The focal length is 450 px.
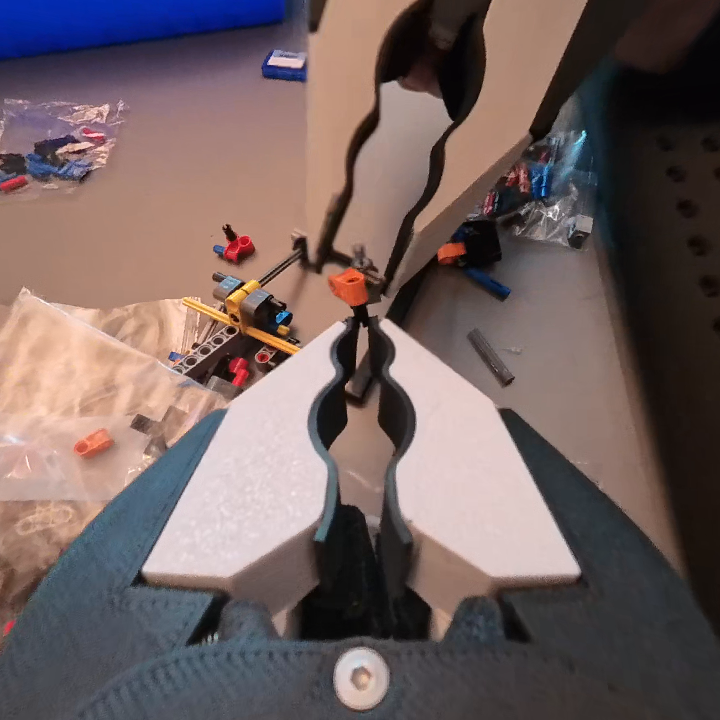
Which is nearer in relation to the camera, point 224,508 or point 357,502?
point 224,508

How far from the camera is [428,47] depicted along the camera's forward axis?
0.168 metres

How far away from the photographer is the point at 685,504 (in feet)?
0.565

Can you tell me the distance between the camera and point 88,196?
0.286m

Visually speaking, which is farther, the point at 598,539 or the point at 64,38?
the point at 64,38

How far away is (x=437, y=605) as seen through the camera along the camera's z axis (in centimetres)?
7.1

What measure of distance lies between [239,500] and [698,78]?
295 mm

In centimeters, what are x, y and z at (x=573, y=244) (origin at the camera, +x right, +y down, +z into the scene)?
(11.3, -6.0, 23.6)

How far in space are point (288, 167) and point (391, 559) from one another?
0.259m

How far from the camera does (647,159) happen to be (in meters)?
0.228

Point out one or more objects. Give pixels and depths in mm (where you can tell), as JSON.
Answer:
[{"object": "thin black axle", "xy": [366, 316]}, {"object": "table", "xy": [132, 194], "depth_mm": 283}]

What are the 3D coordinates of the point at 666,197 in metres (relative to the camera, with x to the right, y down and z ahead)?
(0.148, -0.078, 0.216)

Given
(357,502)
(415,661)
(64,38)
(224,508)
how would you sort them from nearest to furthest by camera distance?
1. (415,661)
2. (224,508)
3. (357,502)
4. (64,38)

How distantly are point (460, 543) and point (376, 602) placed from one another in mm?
117

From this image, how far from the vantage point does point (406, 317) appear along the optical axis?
23.0cm

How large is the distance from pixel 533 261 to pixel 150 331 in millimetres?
207

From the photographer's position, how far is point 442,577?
0.066 m

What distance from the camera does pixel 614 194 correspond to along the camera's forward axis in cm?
23.0
